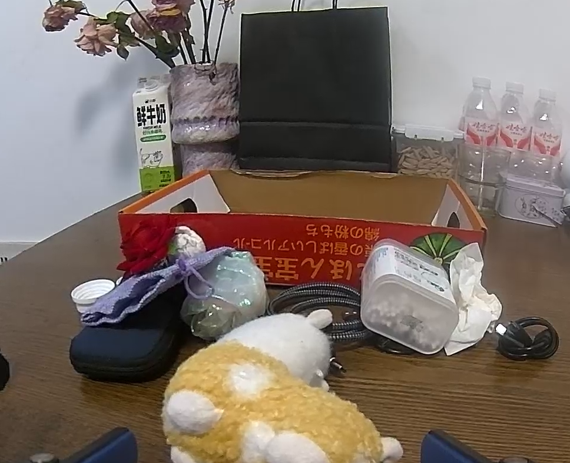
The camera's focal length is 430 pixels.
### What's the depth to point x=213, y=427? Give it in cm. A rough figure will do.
17 cm.

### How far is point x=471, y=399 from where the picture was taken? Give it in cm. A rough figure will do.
24 cm.

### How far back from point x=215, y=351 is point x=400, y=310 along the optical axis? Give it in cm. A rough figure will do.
8 cm.

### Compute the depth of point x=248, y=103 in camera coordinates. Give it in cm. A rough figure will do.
74 cm.

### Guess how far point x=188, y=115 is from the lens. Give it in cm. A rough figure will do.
76 cm.

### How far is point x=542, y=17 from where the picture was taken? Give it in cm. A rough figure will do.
64 cm.

